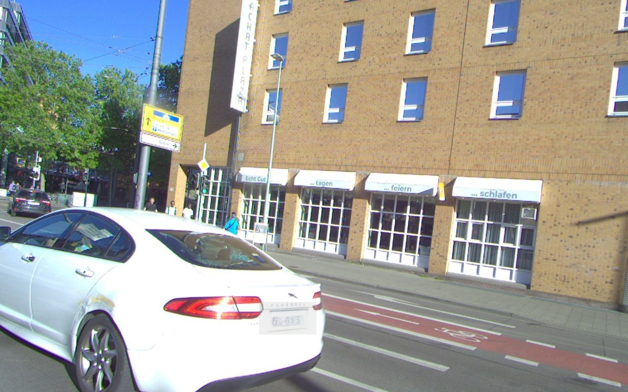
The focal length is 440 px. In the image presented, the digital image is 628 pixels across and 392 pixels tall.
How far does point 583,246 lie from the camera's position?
46.3ft

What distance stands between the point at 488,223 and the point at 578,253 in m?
3.22

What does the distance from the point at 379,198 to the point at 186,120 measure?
13.5 meters

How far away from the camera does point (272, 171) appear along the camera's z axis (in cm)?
2225

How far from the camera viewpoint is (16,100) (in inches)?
2235

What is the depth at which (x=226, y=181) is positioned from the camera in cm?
2464

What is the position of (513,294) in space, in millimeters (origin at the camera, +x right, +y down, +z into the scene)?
(6894, 3289, 14459)

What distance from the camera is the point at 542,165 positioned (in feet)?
49.8

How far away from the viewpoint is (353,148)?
781 inches

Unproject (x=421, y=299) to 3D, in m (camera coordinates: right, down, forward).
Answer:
(3.09, 2.88, 12.26)

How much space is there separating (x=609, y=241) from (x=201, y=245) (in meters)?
14.7

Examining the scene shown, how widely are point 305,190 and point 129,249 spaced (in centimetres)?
1818

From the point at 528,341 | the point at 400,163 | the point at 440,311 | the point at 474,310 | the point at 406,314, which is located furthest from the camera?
the point at 400,163

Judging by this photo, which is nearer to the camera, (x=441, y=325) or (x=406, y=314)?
(x=441, y=325)

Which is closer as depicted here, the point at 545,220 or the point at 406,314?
the point at 406,314

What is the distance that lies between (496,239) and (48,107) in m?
60.2

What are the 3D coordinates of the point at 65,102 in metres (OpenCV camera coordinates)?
(-32.19, -11.49, 60.37)

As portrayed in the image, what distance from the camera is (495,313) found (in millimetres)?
11112

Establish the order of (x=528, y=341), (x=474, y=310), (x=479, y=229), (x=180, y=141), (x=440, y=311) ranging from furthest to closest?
(x=180, y=141) → (x=479, y=229) → (x=474, y=310) → (x=440, y=311) → (x=528, y=341)

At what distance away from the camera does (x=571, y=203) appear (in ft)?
47.6

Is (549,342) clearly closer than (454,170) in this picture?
Yes

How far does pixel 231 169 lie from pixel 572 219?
17.0m

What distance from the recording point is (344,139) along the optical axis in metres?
20.2
